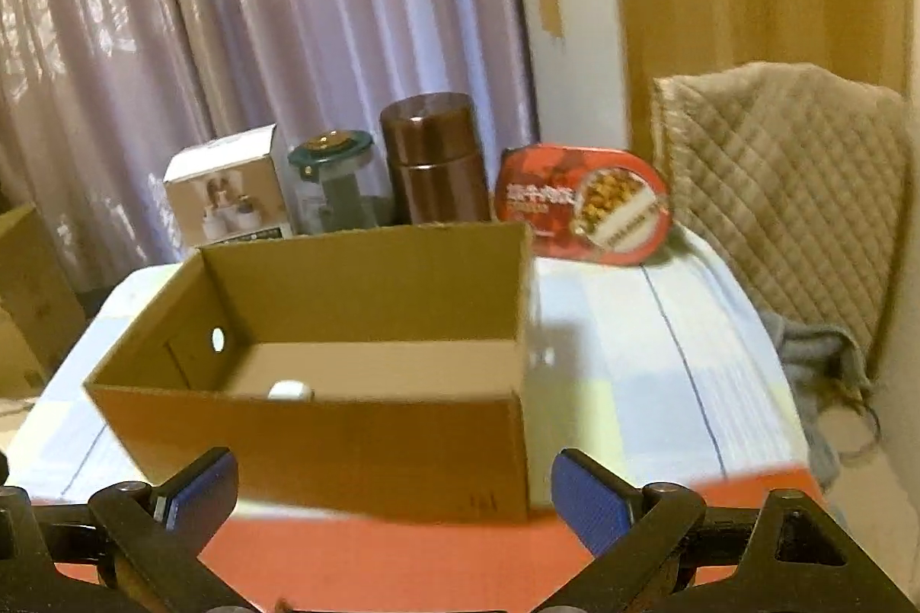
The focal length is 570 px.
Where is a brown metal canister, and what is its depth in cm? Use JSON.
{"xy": [436, 165], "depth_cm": 60.4}
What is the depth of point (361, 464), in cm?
37.0
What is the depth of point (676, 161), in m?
0.61
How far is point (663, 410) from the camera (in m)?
0.43
